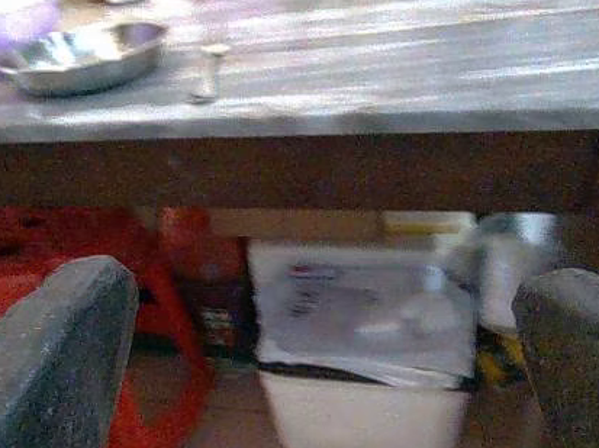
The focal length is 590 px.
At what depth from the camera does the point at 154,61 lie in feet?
1.69

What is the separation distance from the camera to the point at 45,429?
0.06m

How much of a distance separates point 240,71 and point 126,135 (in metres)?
0.12

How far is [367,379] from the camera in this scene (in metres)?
0.83

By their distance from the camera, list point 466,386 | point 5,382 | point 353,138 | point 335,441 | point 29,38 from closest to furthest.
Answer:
point 5,382, point 353,138, point 29,38, point 466,386, point 335,441

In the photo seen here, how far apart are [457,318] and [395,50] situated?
490 mm

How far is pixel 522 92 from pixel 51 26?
44.2cm

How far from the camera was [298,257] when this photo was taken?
3.340 feet

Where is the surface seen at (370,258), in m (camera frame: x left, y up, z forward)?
(-0.117, -0.059, 0.991)

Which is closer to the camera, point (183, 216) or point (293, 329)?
point (293, 329)

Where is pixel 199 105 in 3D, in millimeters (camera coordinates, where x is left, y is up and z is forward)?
(74, 87, 435)

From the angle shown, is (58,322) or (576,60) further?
(576,60)

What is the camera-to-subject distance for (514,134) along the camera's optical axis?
15.29 inches

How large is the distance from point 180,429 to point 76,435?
3.145 ft

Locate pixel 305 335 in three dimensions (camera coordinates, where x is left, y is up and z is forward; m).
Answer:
(-0.008, -0.167, 0.877)

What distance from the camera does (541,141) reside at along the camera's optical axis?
0.39 metres

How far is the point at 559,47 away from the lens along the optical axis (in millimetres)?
458

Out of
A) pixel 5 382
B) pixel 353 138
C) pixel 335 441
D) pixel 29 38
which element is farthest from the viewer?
pixel 335 441

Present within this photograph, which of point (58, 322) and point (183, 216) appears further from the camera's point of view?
point (183, 216)

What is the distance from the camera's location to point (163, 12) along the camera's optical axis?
2.494ft

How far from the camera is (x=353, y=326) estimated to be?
87.9cm

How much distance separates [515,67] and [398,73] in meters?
0.08

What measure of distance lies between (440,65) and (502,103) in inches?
3.51
